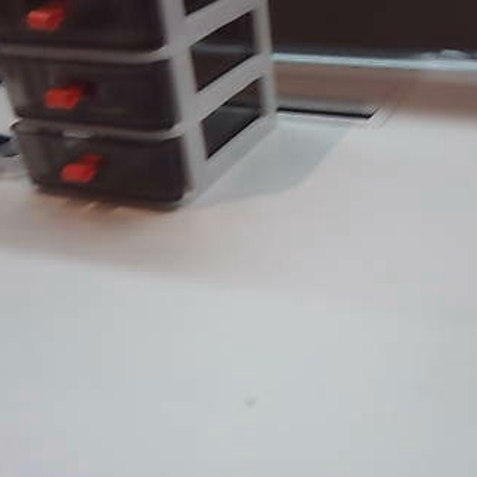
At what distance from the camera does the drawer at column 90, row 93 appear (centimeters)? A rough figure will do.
43 cm, roughly.
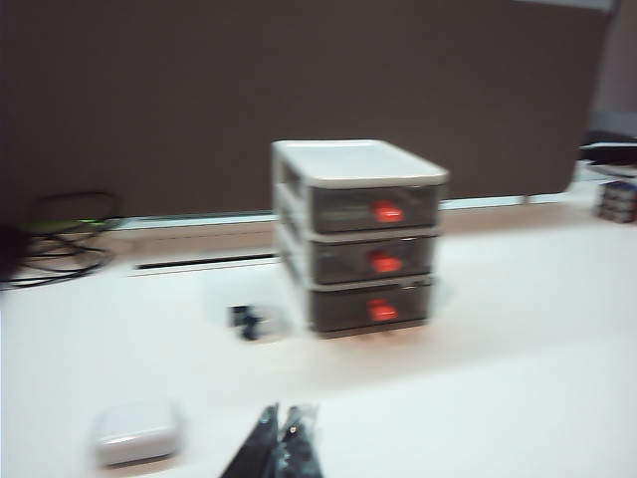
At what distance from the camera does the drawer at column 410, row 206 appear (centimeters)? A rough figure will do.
41 cm, roughly.
